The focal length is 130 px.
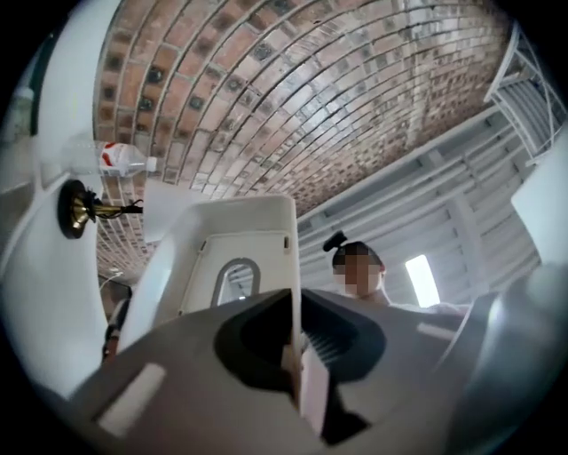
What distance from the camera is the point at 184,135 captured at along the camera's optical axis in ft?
0.978

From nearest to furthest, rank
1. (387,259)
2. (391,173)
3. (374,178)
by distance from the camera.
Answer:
(374,178)
(391,173)
(387,259)

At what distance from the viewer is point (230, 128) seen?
1.151 feet

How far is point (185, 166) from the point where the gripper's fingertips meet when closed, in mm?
563

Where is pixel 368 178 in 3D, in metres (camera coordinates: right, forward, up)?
(0.763, 1.130, 0.456)

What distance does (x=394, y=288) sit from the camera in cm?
156.8

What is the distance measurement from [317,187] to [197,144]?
830 millimetres

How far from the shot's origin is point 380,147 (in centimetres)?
70.2

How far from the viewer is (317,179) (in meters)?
0.885

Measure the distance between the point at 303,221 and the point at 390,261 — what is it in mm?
1362

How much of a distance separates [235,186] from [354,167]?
32.36 inches

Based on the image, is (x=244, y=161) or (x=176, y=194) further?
(x=244, y=161)

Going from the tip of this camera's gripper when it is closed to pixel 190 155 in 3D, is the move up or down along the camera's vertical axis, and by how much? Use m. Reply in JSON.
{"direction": "up", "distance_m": 0.298}

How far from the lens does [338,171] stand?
34.14 inches

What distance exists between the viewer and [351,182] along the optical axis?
1.130 m

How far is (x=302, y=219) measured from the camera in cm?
169.7

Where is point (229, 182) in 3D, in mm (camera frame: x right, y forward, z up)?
(-286, 595, 208)

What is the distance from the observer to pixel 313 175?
818 mm

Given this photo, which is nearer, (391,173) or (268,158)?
(268,158)

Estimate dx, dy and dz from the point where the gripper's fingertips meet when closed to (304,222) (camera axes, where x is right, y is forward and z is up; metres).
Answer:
(0.221, 1.805, 0.099)

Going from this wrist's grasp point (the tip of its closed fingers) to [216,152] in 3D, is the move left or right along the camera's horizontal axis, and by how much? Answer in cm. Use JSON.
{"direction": "left", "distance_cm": 26.9}

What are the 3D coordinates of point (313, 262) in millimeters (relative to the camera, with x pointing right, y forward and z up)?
(417, 2186, -622)

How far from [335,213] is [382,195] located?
0.715 m

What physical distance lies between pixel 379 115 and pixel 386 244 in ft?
5.389

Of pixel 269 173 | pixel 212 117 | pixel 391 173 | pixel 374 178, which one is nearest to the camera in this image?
pixel 212 117

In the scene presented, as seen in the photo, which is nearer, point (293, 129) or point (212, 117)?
point (212, 117)

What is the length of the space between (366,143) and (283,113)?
0.559 metres
